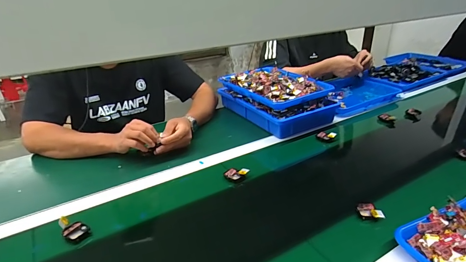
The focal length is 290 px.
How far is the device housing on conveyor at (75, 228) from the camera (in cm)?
54.6
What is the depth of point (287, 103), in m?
0.94
